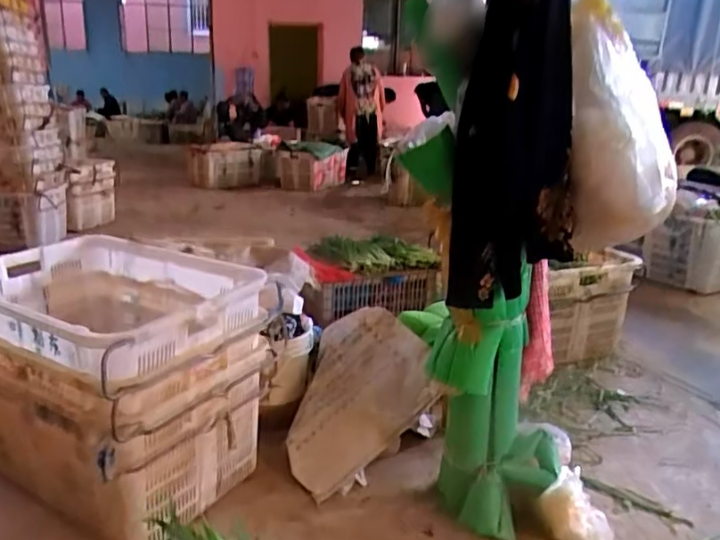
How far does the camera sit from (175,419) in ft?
3.792

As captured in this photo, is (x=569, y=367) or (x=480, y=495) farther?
(x=569, y=367)

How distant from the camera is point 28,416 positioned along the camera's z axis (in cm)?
120.5

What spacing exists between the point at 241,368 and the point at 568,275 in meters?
1.357

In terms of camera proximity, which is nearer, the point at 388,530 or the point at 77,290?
the point at 388,530

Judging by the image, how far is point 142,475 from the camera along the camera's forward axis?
1.166 metres

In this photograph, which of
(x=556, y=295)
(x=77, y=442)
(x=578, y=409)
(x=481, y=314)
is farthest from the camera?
(x=556, y=295)

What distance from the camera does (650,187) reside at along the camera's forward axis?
1.032 m

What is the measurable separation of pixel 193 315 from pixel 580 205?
0.738 metres

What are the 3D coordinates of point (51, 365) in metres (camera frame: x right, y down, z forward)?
(-0.577, 0.180, 1.080)

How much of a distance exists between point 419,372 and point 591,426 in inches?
26.64

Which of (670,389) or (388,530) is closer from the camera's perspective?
(388,530)

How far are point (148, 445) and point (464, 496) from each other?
71.6 centimetres

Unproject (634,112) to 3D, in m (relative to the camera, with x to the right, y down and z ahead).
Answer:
(0.463, -0.268, 1.067)

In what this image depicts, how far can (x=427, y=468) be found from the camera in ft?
5.272

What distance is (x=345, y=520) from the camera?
4.650ft

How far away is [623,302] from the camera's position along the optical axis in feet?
7.613

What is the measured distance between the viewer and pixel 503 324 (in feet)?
4.301

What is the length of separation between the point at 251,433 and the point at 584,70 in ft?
3.485

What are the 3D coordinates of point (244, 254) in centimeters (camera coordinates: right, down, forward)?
(-42.5, -5.6, 217.3)

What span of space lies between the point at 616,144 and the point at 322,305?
1.417m

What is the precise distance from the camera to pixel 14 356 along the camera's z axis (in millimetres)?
1189

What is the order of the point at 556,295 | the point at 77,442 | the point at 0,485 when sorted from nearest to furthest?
the point at 77,442 → the point at 0,485 → the point at 556,295
